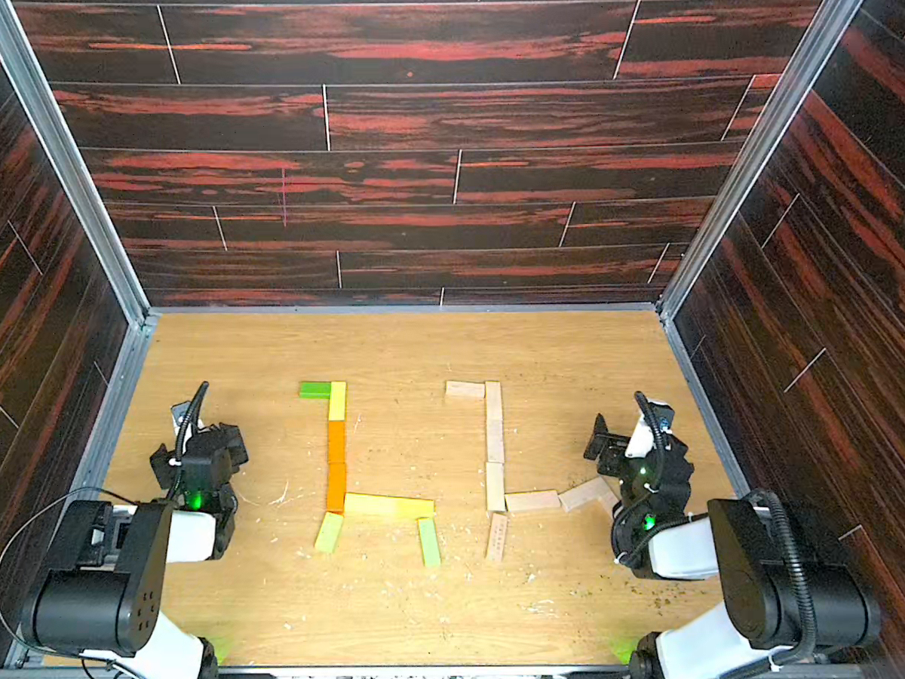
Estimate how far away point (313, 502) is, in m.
0.942
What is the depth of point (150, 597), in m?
0.486
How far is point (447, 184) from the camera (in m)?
0.992
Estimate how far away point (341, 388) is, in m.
1.071
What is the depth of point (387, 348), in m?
1.150
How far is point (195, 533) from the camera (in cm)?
64.9
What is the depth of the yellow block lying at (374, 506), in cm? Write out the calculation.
Real size ≈ 9.9 cm
Edges: (345, 505), (403, 507)
Size in pixels = √((403 - 345)² + (507 - 505)²) = 58 px
Focal length ≈ 550 px
Distance = focal length · real size / size in pixels = 550 · 9.9 / 58 = 93.9 cm
